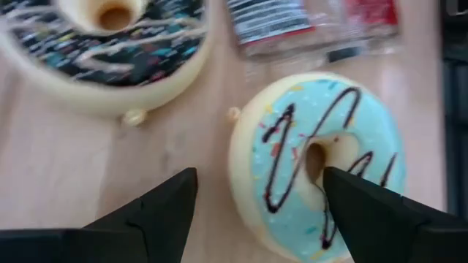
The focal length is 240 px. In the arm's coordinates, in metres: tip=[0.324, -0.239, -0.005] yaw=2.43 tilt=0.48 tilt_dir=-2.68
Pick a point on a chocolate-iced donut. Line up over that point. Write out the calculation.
Chocolate-iced donut: pixel (110, 50)
Going straight down, the gripper lands at: (257, 175)
Error right in the image ≈ -0.060 m
Error up in the image ≈ 0.046 m
Image right, in the arm's axes = (cos(yaw), sin(yaw)) = (cos(2.43), sin(2.43)) = (-0.757, 0.653)
Image up, in the arm's axes = (-sin(yaw), cos(yaw)) = (-0.653, -0.757)
Move = error right × image right + error up × image up = -0.060 × (-0.757, 0.653) + 0.046 × (-0.653, -0.757) = (0.015, -0.074) m
New position = tip + move = (0.324, -0.239) + (0.015, -0.074) = (0.339, -0.313) m
Distance to move = √(0.015² + (-0.074)²) = 0.076 m
Already lined up (within 0.02 m)? 0.076 ≥ 0.02, so no
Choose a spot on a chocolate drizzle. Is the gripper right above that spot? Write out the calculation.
Chocolate drizzle: pixel (298, 166)
Going straight down, the gripper lands at: (257, 175)
Error right in the image ≈ 0.010 m
Error up in the image ≈ 0.005 m
Image right, in the arm's axes = (cos(yaw), sin(yaw)) = (cos(2.43), sin(2.43)) = (-0.757, 0.653)
Image up, in the arm's axes = (-sin(yaw), cos(yaw)) = (-0.653, -0.757)
Move = error right × image right + error up × image up = 0.010 × (-0.757, 0.653) + 0.005 × (-0.653, -0.757) = (-0.011, 0.003) m
New position = tip + move = (0.324, -0.239) + (-0.011, 0.003) = (0.313, -0.236) m
Distance to move = √((-0.011)² + 0.003²) = 0.011 m
Lined up (within 0.02 m)? 0.011 < 0.02, so yes
